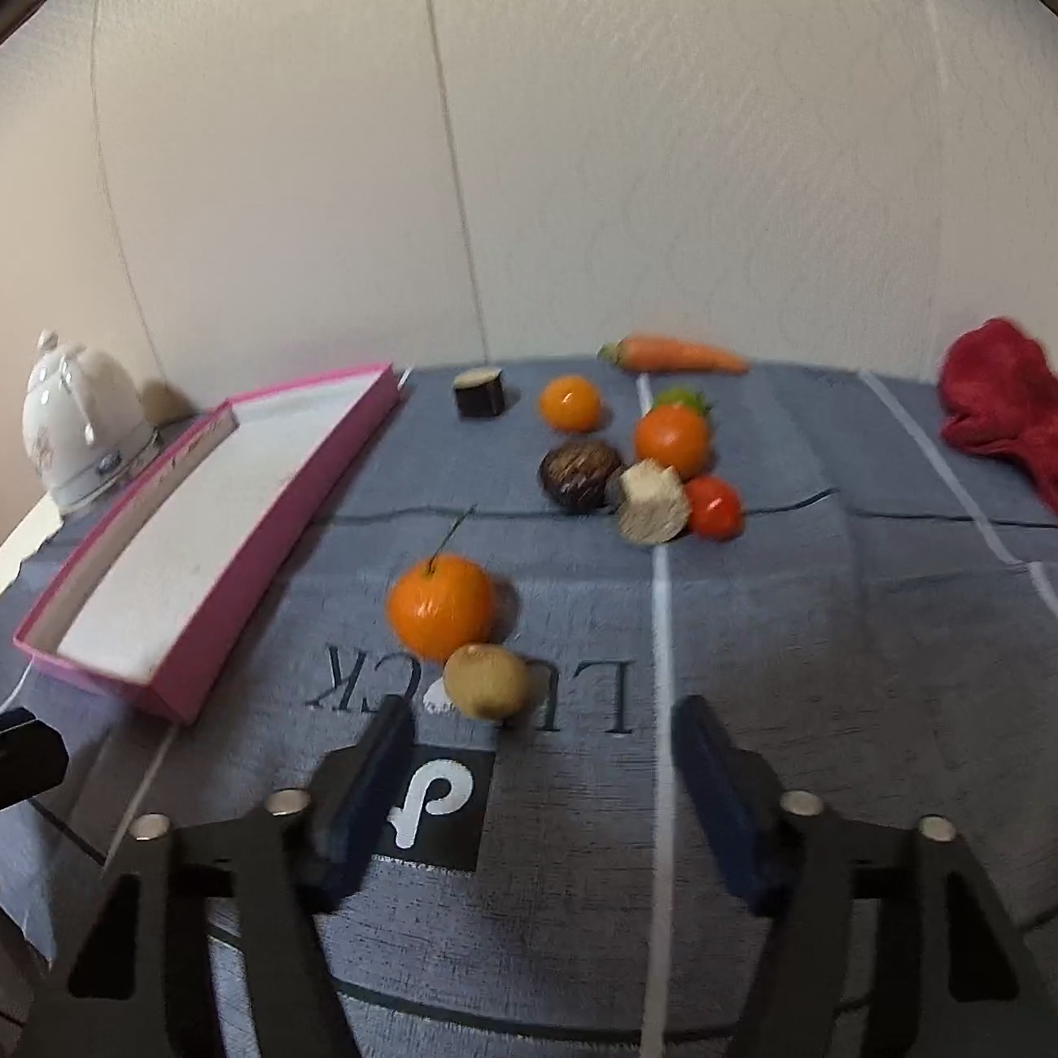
By the rule that equal-sized things look smaller with distance, which of two equal-sized objects at these positions would seem smallest, the carrot or the small red tomato seen at 714,507?
the carrot
If I tell someone to run a cable straight from the camera to one object, which needs more cable, the carrot or the small red tomato seen at 714,507?
the carrot
Numbering them 1 and 2 from the left in this photo, which gets number 1, the small red tomato seen at 714,507 or the kiwi?
the kiwi
If I stand where the camera is, which way do I move my hand to go from the large orange seen at 440,607 to the small red tomato seen at 714,507, left or right?
right
If some code reports x(the green fruit seen at 682,400) > x(the large orange seen at 440,607) for this photo, which way across the image, left or right, does its x-axis run?
right
A rope from the camera is just long enough to reach the kiwi. Would it reach the dark brown fruit seen at 580,477 too?
no
